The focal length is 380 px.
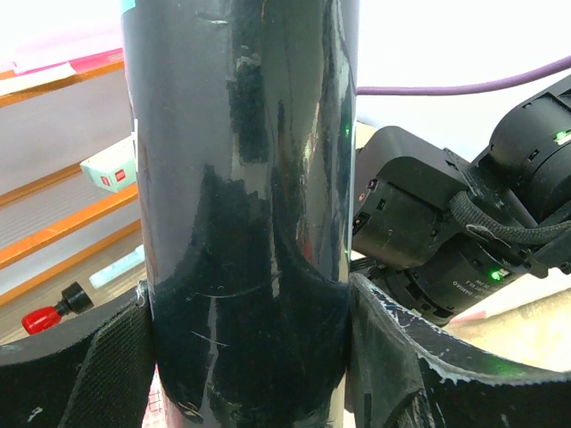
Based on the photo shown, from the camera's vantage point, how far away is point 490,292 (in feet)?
0.724

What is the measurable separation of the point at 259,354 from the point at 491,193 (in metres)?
0.163

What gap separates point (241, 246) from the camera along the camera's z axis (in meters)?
0.088

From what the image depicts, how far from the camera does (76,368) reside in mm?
79

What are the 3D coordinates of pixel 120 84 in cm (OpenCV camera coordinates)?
(-24.1, -19.0, 55.8)

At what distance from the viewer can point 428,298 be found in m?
0.233

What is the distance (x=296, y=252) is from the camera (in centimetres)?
9.2

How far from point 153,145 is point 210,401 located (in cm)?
6.9

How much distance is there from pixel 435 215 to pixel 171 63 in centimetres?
16.1

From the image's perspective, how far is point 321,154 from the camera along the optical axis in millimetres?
89

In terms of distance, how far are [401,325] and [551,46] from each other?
708mm

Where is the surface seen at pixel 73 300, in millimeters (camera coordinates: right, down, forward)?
(-270, 110, 481)

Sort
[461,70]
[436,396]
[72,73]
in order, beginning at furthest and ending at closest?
1. [461,70]
2. [72,73]
3. [436,396]

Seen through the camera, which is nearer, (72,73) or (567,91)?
(567,91)

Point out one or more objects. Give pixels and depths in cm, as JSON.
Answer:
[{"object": "black tube", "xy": [238, 178], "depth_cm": 8.3}]

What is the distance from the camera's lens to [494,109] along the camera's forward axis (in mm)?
709

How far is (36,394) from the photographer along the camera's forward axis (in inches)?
2.59

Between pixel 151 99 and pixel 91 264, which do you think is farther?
pixel 91 264
